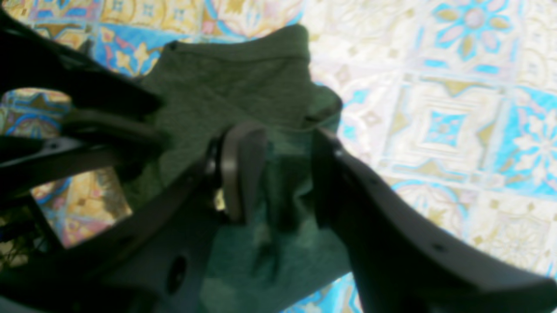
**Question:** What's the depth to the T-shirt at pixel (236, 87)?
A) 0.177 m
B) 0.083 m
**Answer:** A

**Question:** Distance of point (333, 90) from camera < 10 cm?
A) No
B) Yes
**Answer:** A

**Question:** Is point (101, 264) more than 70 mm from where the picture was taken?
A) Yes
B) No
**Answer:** B

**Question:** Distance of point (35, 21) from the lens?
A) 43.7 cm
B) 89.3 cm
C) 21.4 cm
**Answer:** C

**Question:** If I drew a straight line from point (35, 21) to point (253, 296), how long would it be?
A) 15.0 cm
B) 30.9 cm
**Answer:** B

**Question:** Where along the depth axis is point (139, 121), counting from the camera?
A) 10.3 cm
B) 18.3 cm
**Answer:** B

